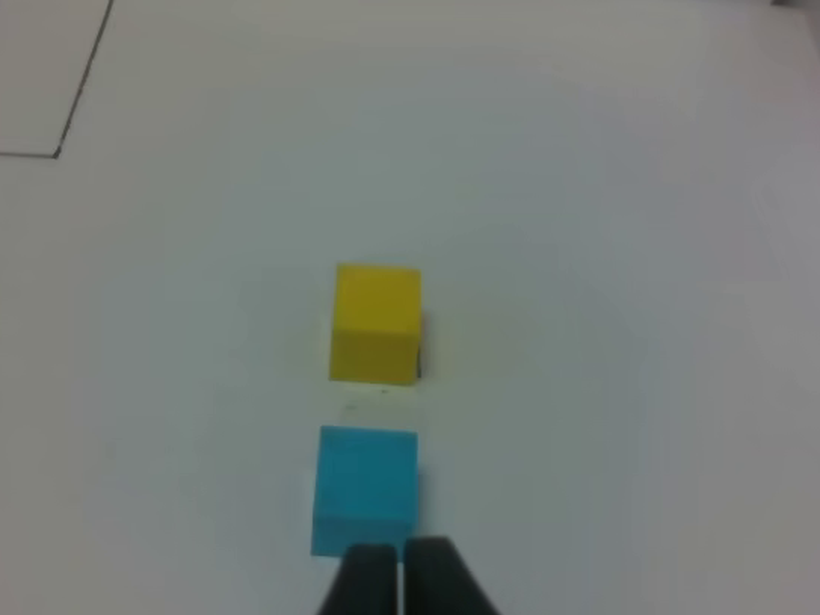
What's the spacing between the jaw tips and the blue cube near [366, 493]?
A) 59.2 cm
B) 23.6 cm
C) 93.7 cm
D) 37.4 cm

B

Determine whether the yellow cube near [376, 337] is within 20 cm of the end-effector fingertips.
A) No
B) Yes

A

